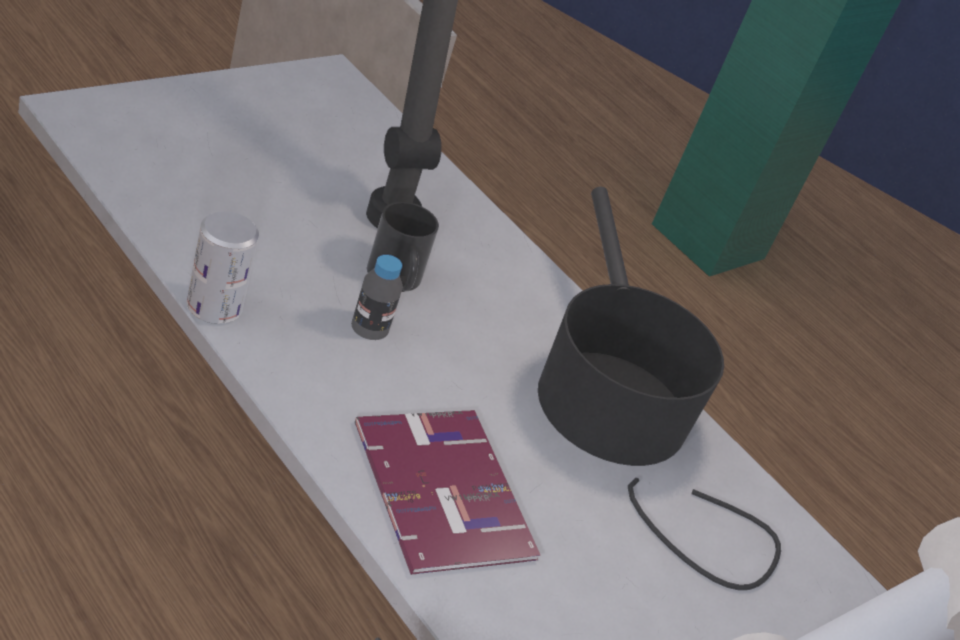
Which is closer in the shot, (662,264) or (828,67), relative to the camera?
(828,67)

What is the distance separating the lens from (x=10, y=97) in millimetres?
2959

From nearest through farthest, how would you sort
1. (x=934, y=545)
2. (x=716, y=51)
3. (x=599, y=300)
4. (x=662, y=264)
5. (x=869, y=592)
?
(x=934, y=545), (x=869, y=592), (x=599, y=300), (x=662, y=264), (x=716, y=51)

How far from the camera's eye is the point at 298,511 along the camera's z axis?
229.3cm

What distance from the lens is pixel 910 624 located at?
3.578 ft

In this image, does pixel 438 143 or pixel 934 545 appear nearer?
pixel 934 545

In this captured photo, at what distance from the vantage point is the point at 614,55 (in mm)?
3948

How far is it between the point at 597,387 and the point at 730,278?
5.831ft

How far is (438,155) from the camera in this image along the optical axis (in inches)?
67.99

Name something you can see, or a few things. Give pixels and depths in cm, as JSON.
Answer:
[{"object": "bottle", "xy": [378, 299], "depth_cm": 157.3}]

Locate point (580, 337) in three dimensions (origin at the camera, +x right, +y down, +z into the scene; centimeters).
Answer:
(12.7, 2.2, 167.9)

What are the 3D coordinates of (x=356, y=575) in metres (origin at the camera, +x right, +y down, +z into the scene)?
(-0.206, 0.427, 2.223)

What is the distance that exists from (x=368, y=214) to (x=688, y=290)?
1.488 m

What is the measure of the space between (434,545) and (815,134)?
1.960m

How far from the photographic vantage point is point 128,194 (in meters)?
1.694

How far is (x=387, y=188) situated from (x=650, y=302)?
383 millimetres

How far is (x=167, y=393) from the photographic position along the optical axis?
2416mm

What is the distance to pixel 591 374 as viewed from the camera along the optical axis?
151.2 centimetres
